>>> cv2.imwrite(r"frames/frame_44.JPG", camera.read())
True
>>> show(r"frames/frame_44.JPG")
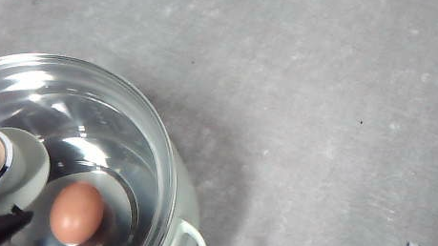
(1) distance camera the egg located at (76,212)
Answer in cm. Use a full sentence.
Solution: The scene depth at the egg located at (76,212) is 38.3 centimetres.
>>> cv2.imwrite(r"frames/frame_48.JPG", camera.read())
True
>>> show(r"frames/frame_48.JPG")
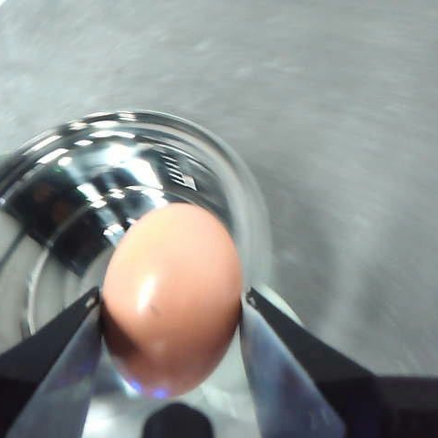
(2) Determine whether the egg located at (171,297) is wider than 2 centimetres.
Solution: Yep.
